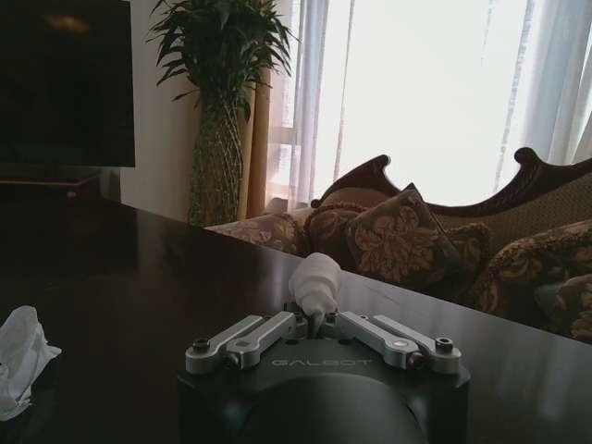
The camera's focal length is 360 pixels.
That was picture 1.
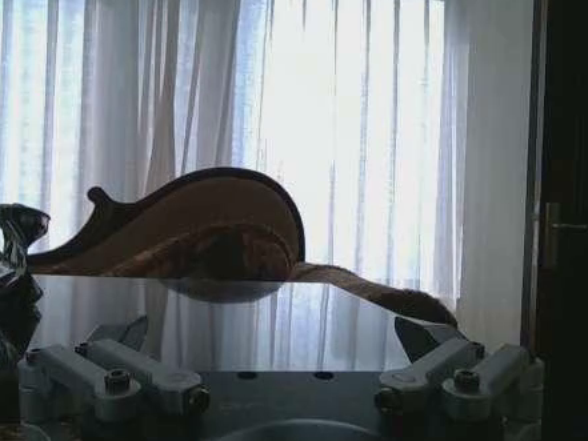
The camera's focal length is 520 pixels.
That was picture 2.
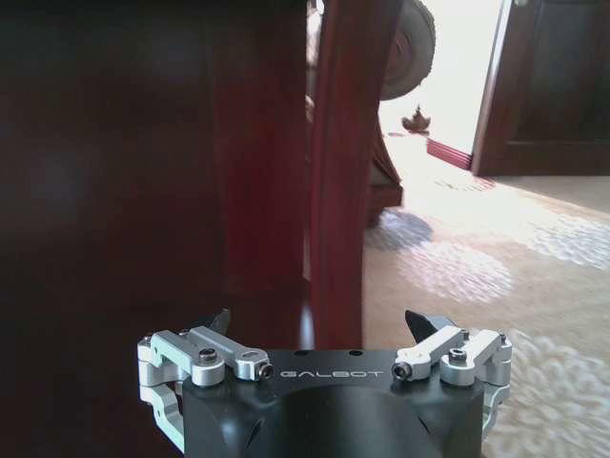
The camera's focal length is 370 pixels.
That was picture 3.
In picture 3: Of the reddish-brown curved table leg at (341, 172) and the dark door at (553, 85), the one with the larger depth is the dark door.
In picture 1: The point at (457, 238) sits 1290 mm from the camera.
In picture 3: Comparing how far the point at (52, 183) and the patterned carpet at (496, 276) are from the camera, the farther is the patterned carpet at (496, 276).
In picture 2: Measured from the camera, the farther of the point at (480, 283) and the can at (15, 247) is the point at (480, 283).
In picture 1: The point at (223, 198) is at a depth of 2100 mm.
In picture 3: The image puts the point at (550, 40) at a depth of 1615 mm.
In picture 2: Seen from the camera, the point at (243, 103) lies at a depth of 2629 mm.
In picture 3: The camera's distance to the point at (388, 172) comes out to 1219 mm.
